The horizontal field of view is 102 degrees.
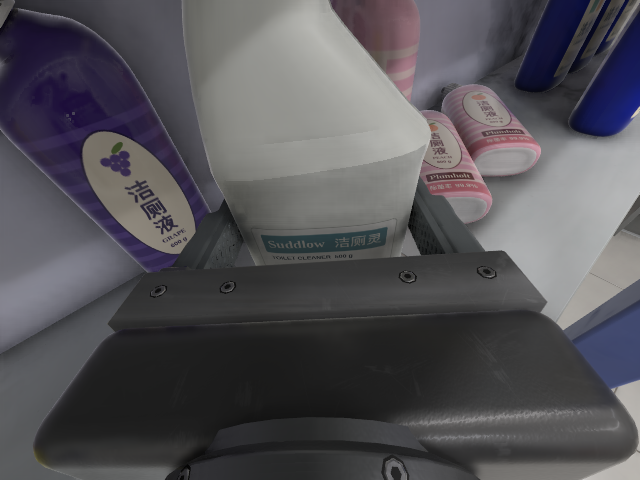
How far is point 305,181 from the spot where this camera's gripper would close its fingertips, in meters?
0.064

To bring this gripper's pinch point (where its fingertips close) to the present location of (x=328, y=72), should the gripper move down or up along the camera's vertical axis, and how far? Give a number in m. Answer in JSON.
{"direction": "up", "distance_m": 0.022}

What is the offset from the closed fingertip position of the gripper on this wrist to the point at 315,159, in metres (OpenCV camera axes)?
(-0.004, -0.001, -0.068)

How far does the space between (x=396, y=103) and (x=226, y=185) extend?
7.0 cm

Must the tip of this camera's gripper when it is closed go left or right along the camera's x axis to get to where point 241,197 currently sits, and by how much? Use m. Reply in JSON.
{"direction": "left", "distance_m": 0.034}

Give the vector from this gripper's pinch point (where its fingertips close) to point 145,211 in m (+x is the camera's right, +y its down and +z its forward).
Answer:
(-0.145, 0.005, 0.052)

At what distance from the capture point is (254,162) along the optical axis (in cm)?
9.6

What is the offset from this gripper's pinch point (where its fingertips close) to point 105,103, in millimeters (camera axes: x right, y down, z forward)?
(-137, -58, 3)

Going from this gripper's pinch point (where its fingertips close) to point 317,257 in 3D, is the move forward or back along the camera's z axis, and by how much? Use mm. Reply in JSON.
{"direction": "back", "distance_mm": 27}

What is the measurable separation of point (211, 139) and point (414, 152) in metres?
0.074

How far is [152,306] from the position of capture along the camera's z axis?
71mm

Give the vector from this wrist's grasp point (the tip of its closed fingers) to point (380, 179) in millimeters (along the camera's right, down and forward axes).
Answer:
(21, 5, -62)

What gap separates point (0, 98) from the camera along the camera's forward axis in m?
0.142

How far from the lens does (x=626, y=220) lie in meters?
1.218

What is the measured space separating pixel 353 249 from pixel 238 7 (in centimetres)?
9.7

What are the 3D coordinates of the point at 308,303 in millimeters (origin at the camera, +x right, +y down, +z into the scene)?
(-3, 16, 67)

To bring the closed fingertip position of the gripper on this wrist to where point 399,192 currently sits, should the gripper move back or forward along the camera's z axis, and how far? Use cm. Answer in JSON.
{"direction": "back", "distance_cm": 5.4}

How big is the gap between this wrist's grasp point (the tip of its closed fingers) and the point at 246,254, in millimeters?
175

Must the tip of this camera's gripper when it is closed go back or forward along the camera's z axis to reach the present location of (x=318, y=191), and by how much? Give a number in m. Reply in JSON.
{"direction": "back", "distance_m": 0.059}

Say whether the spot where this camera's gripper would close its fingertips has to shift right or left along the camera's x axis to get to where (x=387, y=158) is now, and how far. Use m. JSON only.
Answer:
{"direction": "right", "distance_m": 0.022}
